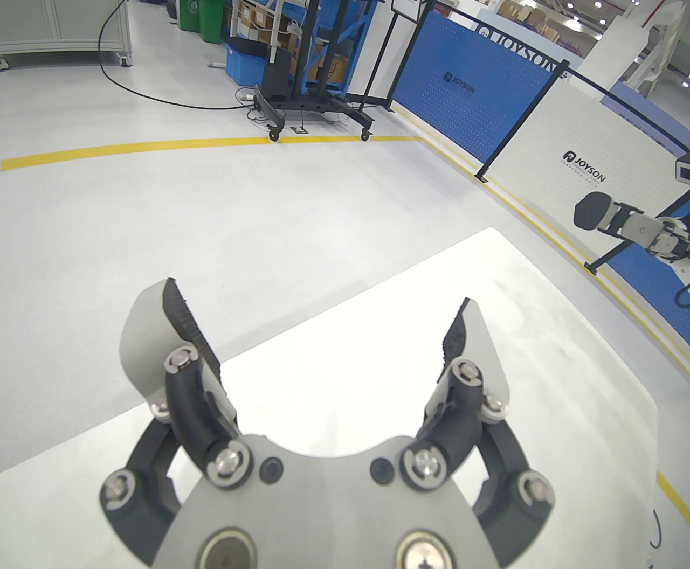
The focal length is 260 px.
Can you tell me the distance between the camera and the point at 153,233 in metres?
1.077

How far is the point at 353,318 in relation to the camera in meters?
0.366

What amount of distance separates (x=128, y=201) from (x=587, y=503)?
1673 millimetres

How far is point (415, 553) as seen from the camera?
4.4 centimetres

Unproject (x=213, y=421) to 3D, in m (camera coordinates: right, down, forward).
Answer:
(-0.032, 0.037, 0.071)

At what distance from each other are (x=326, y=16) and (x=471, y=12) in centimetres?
161.7

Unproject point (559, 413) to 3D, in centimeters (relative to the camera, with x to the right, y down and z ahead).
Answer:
(38.4, 20.8, 40.6)

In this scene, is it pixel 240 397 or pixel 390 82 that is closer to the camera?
pixel 240 397

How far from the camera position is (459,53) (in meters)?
2.484

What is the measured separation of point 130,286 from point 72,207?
1.675 ft

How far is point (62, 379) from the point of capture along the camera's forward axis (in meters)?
0.686

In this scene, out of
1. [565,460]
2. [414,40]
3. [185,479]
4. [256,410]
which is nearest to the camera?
[185,479]

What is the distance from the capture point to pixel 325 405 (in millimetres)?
280

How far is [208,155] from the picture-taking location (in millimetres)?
1515

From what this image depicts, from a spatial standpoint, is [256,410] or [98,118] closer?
[256,410]

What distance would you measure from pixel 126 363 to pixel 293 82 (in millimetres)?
2575

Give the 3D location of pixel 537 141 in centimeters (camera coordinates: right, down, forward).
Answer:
(198.0, -140.2, 233.5)

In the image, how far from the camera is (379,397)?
30.9 centimetres

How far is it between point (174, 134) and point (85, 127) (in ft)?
1.532

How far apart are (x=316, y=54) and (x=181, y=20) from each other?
2057mm

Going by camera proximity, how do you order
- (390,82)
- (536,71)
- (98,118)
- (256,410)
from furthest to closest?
(390,82)
(536,71)
(98,118)
(256,410)

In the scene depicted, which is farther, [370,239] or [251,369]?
[370,239]

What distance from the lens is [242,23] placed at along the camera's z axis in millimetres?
2441
